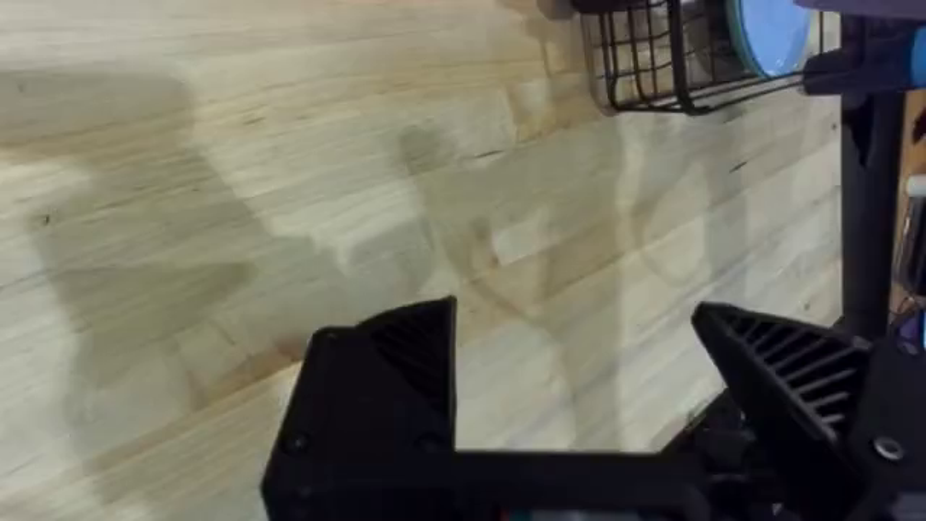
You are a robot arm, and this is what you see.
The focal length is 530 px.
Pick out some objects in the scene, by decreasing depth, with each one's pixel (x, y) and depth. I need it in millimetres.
blue round lid: [770, 36], 615 mm
black wire basket: [646, 55], 517 mm

